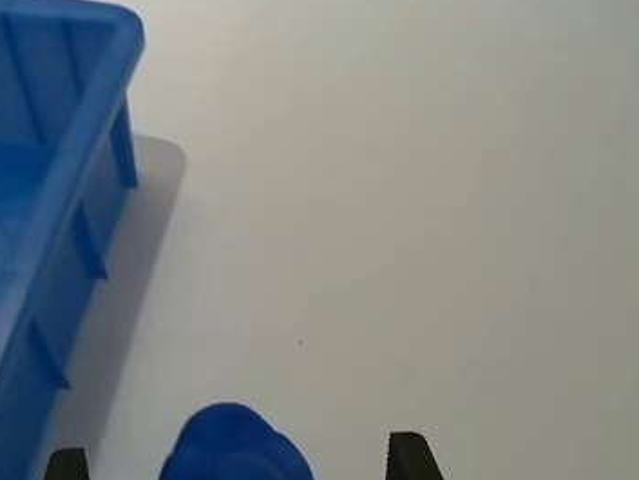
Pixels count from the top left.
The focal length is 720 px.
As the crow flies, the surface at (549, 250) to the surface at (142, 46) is 17.8 cm.
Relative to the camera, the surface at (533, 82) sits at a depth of 36.4 cm.
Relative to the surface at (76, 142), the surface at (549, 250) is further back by 8.6 cm.
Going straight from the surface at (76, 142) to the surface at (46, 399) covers 8.6 cm.
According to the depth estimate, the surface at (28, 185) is 28.9 cm from the camera.
